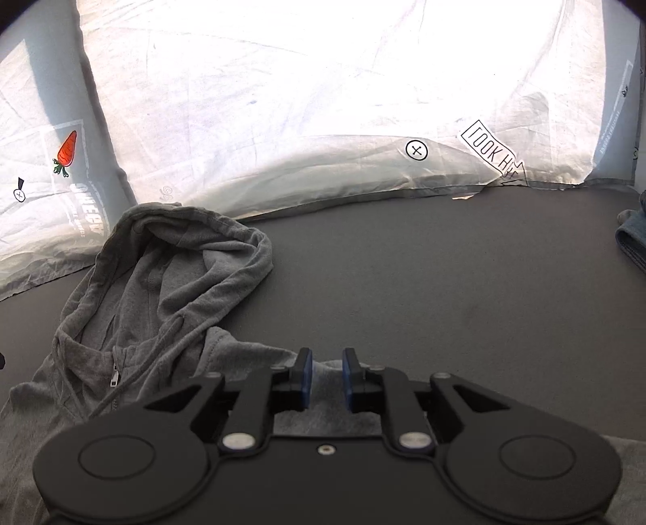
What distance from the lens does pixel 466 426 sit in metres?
0.057

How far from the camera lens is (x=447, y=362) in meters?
0.196

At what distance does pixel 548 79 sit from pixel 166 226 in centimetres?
53.5

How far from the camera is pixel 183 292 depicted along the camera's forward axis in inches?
9.38

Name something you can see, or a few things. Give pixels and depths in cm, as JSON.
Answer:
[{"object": "hoodie", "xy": [161, 291], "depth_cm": 25.6}]

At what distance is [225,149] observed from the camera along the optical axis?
30.0 centimetres

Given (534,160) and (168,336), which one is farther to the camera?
(534,160)

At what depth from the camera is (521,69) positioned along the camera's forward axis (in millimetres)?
264

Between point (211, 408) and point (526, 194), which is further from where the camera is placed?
point (526, 194)

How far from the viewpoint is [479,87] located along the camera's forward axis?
29.0 cm

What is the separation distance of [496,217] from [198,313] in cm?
32.7

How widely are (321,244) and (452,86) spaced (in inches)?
10.12

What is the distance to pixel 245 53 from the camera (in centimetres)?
22.5

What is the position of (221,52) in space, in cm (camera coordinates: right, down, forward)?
(-10.6, -22.3, 21.9)

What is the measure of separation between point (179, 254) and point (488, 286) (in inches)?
12.46

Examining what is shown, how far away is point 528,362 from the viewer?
0.184 meters

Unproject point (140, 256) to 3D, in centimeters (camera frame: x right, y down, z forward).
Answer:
(-22.6, -2.9, 30.7)

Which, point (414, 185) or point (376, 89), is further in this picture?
point (414, 185)
